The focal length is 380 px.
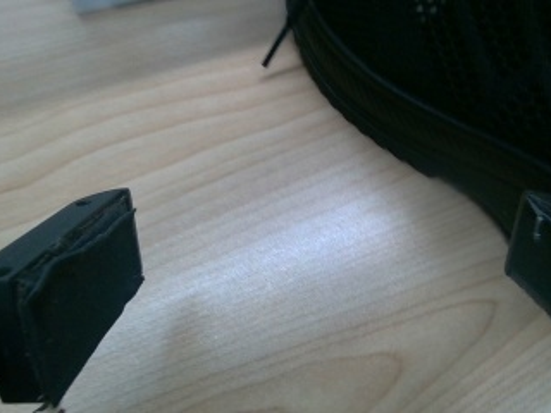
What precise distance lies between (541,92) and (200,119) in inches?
4.83

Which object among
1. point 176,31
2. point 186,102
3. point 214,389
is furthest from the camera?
point 176,31

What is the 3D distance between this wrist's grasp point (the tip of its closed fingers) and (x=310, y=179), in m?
0.04

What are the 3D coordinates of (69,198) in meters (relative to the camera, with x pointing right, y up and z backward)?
(-0.075, 0.003, -0.142)

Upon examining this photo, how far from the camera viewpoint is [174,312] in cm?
12.3

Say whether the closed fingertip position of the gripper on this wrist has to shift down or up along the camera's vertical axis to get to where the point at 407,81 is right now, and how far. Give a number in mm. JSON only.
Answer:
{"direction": "up", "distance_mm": 48}

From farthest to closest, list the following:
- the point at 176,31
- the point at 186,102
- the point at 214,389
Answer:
the point at 176,31
the point at 186,102
the point at 214,389

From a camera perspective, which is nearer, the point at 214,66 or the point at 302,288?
the point at 302,288

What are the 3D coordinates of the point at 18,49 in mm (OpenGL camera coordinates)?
(-117, 72, -177)

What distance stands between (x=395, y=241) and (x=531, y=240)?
0.200 ft

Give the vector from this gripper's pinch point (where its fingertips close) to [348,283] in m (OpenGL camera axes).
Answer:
(0.008, -0.024, -0.017)

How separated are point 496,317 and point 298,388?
7.1 centimetres

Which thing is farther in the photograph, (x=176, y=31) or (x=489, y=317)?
(x=176, y=31)

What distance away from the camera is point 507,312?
12.3cm

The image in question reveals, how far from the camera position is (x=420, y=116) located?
133 mm

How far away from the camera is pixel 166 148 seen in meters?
0.15

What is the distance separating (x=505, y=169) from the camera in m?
0.11

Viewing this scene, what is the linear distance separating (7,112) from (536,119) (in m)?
0.20

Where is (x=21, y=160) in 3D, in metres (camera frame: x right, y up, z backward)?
(-0.097, 0.018, -0.149)

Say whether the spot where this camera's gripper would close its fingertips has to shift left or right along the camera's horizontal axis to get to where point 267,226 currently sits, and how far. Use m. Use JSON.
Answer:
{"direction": "left", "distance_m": 0.020}

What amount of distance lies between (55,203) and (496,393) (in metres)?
0.16

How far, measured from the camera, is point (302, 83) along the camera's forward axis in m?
0.17

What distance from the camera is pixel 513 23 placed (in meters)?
0.10

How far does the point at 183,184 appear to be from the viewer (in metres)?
0.14

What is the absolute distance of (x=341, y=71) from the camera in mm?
153

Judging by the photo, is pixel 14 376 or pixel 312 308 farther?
pixel 312 308

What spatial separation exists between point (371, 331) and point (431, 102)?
0.271 feet
